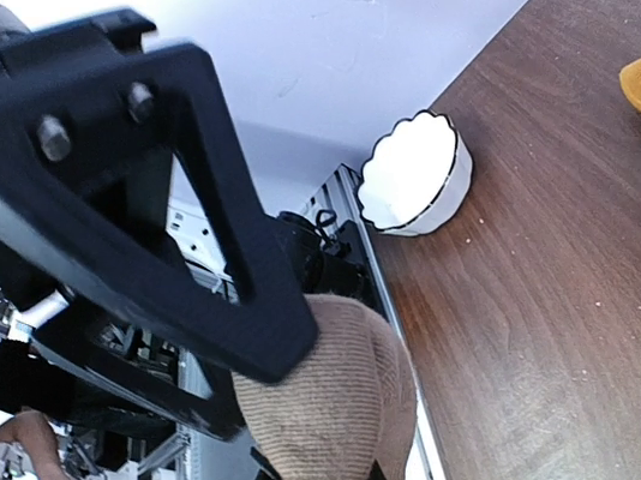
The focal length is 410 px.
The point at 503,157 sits 35.9 cm from the camera.
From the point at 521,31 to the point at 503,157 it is 17.5 cm.
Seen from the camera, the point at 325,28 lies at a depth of 46.4 cm.
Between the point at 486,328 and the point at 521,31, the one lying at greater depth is the point at 521,31.
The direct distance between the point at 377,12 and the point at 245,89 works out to 19.9 cm.
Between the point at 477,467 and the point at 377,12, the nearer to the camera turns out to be the point at 477,467.
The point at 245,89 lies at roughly 50.9 cm from the camera.
